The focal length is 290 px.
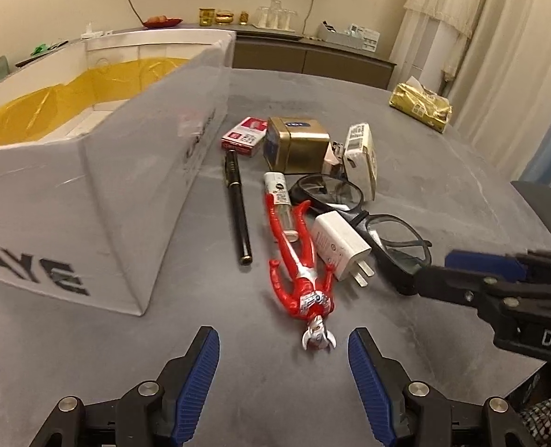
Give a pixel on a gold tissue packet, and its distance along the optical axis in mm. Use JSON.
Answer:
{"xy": [422, 105], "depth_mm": 519}

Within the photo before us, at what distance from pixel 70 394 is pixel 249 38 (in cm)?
162.4

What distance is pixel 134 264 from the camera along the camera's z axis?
0.472 ft

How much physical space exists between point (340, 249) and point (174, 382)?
0.151 metres

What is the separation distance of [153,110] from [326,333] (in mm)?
170

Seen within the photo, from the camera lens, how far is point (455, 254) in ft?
0.556

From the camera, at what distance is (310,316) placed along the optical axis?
0.179 m

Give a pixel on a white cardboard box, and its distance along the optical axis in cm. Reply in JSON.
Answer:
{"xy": [49, 203], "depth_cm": 9.4}

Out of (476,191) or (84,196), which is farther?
(476,191)

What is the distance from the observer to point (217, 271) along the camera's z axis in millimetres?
210

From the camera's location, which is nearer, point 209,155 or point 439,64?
point 209,155

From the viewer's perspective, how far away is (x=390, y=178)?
1.140 ft

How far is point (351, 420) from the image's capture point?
143 millimetres

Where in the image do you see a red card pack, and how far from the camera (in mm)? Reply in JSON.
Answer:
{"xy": [246, 131], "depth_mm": 336}

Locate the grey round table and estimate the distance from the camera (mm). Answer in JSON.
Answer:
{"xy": [49, 362], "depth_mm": 133}

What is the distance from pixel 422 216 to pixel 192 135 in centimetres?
25.8

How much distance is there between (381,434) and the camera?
61mm

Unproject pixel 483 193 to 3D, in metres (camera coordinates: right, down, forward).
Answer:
(0.347, -0.062, 0.392)

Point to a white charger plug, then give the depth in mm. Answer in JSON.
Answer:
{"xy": [340, 245], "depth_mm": 200}

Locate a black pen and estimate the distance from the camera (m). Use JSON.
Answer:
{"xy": [239, 210], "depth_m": 0.245}

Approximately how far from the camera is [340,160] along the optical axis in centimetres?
29.2

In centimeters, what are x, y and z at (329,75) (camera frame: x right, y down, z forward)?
(30.6, -88.3, 152.2)

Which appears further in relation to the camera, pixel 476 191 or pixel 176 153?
pixel 476 191
